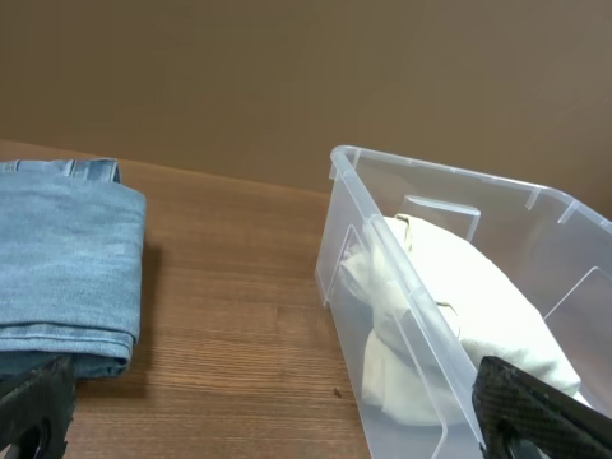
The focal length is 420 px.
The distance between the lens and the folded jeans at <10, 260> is 0.279 meters.
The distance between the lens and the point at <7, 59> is 0.483 meters.
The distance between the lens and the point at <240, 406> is 0.286 meters.
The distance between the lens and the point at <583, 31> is 0.575 meters.
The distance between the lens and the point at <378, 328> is 0.274 meters.
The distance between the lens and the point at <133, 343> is 0.260 meters.
